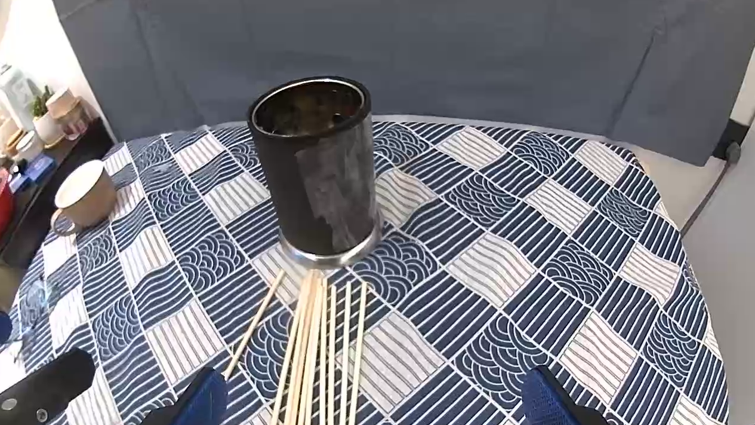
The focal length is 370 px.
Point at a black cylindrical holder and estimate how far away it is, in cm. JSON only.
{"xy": [332, 159], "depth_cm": 27.9}
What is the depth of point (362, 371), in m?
0.319
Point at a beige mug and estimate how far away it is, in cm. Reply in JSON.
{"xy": [87, 194], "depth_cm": 40.4}
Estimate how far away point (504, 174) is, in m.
0.457
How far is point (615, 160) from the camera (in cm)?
46.6
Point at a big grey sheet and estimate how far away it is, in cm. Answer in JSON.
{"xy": [574, 0], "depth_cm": 32.5}
